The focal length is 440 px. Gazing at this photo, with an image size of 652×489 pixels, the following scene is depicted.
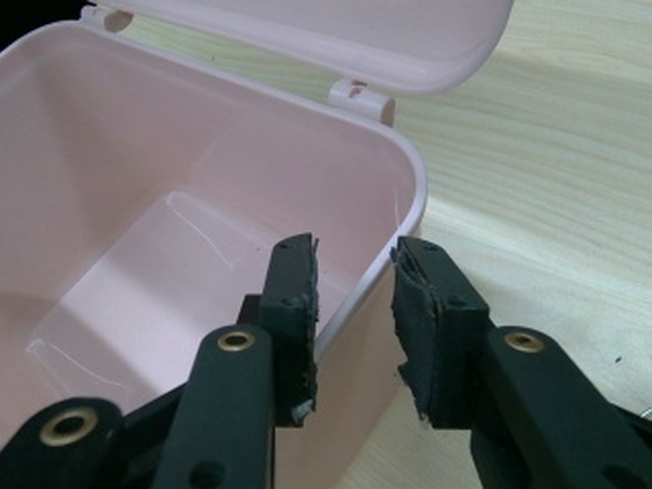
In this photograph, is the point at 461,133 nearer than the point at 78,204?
No

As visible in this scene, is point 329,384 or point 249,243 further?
point 249,243

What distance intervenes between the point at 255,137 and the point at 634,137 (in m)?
0.219

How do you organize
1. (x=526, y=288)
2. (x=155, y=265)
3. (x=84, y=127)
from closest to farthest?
(x=526, y=288) → (x=84, y=127) → (x=155, y=265)

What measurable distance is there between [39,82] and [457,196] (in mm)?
235

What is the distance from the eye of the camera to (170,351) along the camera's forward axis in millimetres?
246

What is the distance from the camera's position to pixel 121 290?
10.69 inches

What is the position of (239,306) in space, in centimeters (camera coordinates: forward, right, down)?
(24.9, -4.9, 3.5)

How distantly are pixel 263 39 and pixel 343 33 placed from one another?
36mm

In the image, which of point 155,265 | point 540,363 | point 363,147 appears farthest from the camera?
point 155,265

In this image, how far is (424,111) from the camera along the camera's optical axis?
30.3cm

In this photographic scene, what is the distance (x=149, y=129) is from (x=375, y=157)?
154 millimetres

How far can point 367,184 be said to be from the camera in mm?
173

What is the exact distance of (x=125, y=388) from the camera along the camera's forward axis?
239mm

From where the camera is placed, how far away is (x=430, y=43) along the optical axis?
0.131 meters

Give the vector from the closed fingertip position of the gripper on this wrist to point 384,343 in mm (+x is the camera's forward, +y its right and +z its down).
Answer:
(36, 13, 27)

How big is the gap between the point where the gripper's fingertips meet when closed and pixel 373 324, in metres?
0.018

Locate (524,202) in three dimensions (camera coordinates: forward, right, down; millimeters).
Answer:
(251, 112, -24)

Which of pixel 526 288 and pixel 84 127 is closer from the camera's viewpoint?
pixel 526 288

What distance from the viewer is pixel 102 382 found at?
0.243 m

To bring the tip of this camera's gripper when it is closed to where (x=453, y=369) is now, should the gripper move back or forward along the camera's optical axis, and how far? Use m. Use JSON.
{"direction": "back", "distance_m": 0.036}

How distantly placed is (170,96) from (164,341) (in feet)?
0.436

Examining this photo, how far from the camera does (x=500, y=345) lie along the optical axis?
0.070 metres

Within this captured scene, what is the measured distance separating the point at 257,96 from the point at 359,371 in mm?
113

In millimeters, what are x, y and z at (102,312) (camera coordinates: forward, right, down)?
(266, -136, 42)

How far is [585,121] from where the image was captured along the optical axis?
27.1 cm

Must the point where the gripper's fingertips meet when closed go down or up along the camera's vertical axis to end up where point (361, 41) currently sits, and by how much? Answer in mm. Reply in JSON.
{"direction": "up", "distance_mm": 76}
